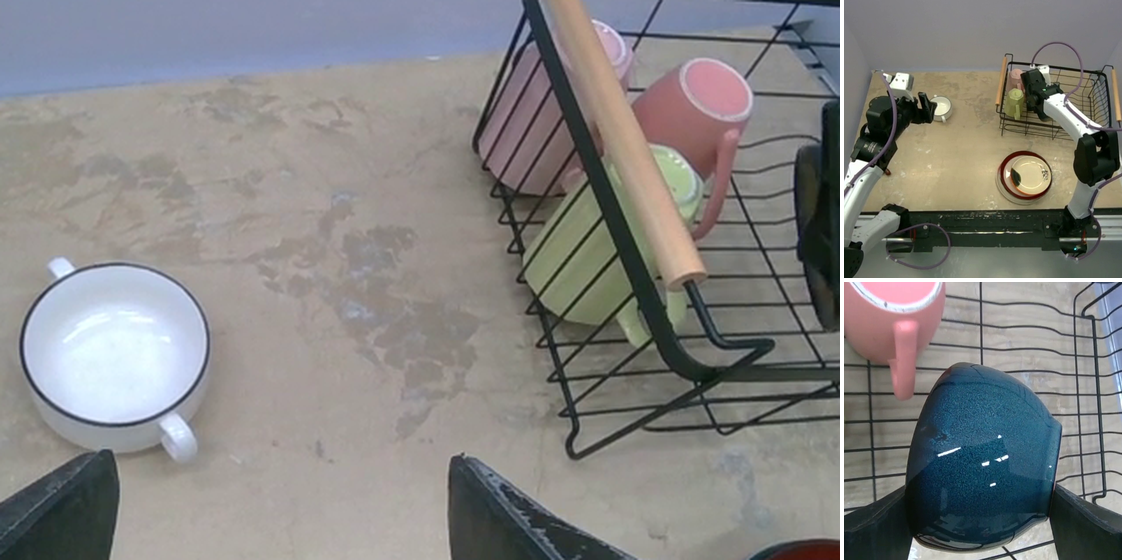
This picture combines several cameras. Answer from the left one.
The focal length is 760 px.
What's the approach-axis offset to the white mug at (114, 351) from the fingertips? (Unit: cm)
I'd say 23.1 centimeters.
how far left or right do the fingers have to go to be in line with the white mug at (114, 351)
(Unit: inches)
Something like 4.7 inches left.
